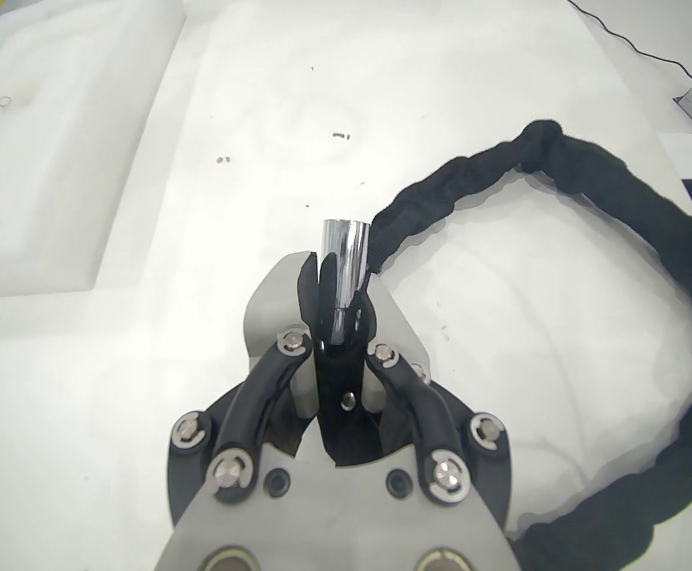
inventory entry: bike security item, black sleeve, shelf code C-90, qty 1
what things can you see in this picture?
gripper, shiny metal cylinder, black fabric-covered loop, white block, thin cable
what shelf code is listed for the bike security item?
C-90
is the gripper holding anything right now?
yeah, it's got a shiny chrome cylinder between its fingers.
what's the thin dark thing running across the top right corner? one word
cable
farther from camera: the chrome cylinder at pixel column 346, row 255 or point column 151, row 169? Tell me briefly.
Point column 151, row 169 is farther.
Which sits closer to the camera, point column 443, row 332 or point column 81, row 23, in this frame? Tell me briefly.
The nearer one is point column 443, row 332.
